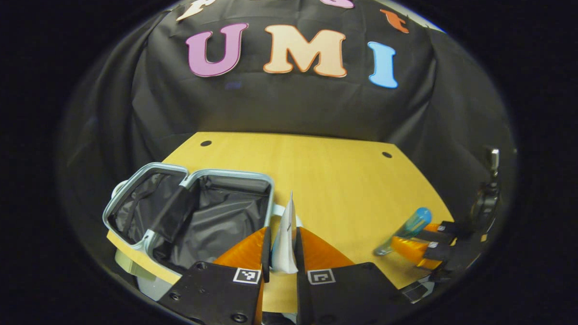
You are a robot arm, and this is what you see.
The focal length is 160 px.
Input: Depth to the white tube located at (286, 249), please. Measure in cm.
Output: 8.9 cm
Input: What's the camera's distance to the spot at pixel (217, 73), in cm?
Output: 50.7 cm
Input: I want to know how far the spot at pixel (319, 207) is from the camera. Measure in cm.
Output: 36.3 cm
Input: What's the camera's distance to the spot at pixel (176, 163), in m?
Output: 0.494 m
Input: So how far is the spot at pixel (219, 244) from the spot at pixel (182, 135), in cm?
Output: 76.3 cm
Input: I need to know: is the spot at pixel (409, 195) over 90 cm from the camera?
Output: no
